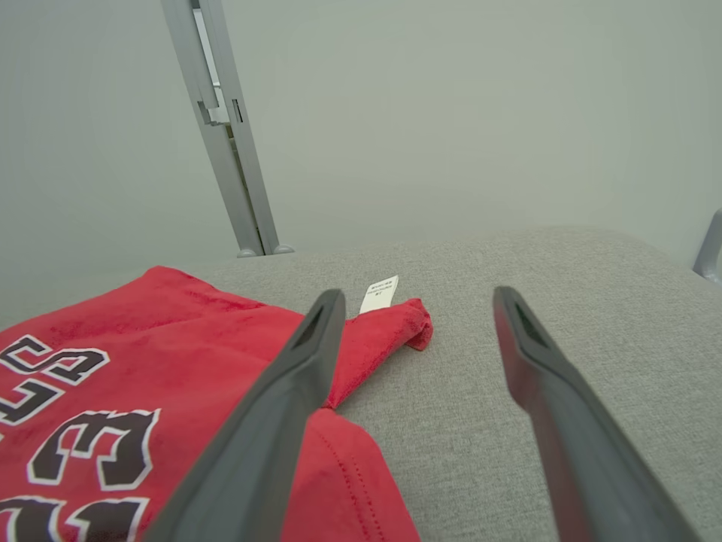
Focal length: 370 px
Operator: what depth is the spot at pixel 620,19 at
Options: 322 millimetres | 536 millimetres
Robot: 536 millimetres
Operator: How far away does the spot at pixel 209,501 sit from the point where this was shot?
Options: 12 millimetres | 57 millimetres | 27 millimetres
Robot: 57 millimetres
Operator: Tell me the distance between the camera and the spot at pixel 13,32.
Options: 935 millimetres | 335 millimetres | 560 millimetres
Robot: 560 millimetres
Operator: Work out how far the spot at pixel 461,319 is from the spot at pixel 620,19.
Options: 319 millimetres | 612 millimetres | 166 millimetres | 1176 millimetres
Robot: 612 millimetres
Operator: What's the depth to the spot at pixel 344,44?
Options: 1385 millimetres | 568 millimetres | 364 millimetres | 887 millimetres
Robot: 568 millimetres
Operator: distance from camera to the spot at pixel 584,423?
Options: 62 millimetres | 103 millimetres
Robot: 62 millimetres
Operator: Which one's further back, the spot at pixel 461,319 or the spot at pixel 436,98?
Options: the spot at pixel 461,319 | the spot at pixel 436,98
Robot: the spot at pixel 436,98
